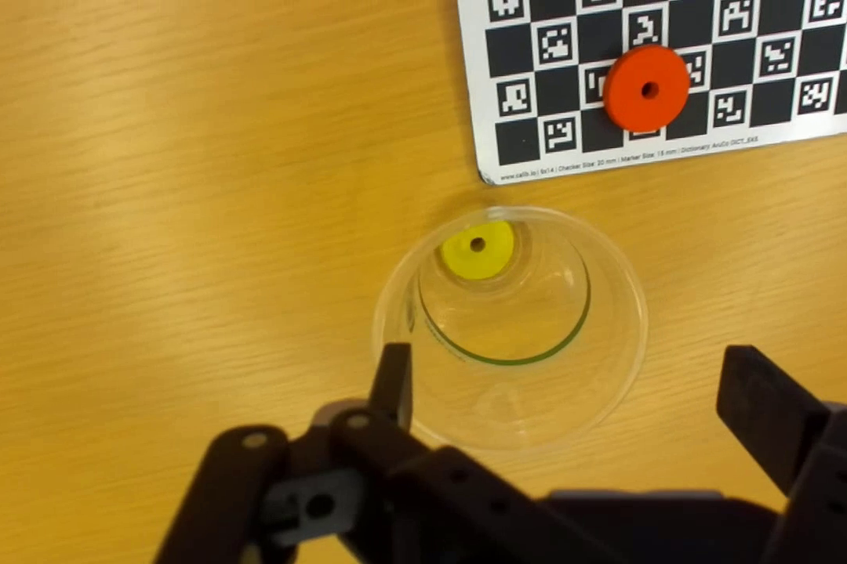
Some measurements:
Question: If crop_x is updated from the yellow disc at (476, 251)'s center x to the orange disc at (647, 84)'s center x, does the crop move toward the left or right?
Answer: right

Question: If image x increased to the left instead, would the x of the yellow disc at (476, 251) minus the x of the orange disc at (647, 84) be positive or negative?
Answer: positive

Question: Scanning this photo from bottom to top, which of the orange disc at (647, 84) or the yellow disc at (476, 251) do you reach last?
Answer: the orange disc

